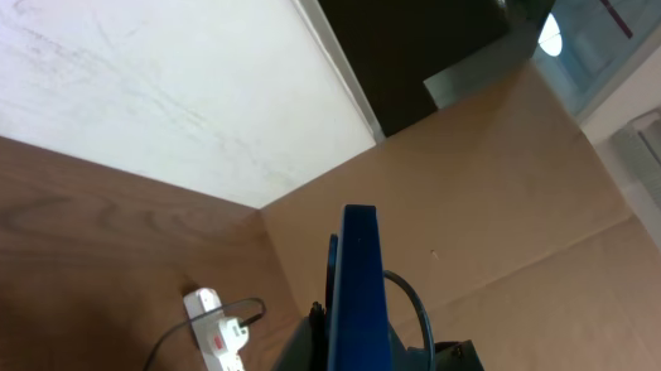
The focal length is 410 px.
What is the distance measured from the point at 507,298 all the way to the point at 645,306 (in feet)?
0.83

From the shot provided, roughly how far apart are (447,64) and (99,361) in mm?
880

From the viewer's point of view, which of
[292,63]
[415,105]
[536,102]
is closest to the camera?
[292,63]

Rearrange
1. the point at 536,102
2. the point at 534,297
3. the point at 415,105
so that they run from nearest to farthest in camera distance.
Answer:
the point at 534,297 → the point at 536,102 → the point at 415,105

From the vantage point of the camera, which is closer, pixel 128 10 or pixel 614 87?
pixel 128 10

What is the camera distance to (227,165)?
2.576 feet

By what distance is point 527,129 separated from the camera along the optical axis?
2.899ft

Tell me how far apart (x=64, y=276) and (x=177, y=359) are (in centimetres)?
18.5

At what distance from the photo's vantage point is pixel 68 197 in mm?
520

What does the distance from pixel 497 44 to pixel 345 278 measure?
1017 millimetres

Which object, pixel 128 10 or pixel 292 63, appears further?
pixel 292 63

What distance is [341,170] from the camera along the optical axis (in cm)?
101.8

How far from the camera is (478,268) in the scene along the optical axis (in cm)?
87.3

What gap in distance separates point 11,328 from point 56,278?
0.245 ft

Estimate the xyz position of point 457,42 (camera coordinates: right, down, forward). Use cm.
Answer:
(27.7, -31.3, 88.9)

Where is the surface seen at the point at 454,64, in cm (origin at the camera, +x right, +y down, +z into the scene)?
(29.8, -28.8, 97.5)

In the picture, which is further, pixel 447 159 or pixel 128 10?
pixel 447 159

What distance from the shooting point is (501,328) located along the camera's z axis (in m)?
0.84

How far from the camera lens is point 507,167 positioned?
2.906 ft

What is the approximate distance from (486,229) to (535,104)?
0.30 m

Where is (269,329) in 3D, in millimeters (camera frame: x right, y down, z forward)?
(-124, 295, 834)

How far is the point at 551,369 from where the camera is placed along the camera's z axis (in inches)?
31.36

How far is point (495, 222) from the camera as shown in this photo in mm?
877
